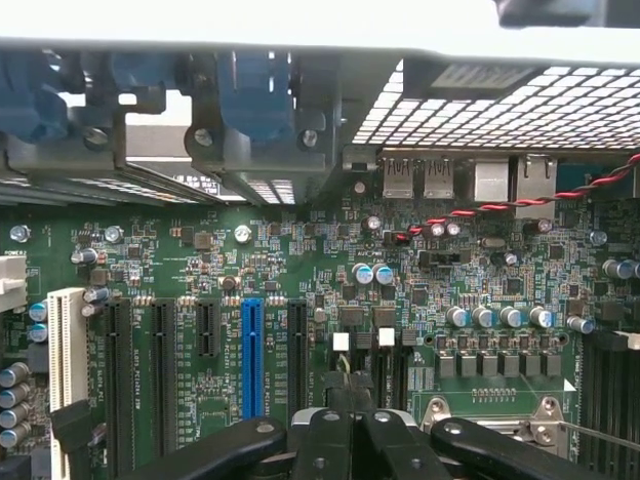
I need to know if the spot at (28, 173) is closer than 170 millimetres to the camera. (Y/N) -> Y.
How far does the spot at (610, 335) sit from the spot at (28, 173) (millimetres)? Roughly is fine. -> Close to 225 millimetres.
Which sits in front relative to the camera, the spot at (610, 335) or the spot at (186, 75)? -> The spot at (186, 75) is nearer the lens.
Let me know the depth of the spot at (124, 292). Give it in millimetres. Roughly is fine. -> About 187 millimetres from the camera.
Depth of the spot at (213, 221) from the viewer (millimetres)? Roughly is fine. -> Somewhere near 188 millimetres.
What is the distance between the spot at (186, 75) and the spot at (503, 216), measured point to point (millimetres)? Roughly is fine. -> Around 165 millimetres.
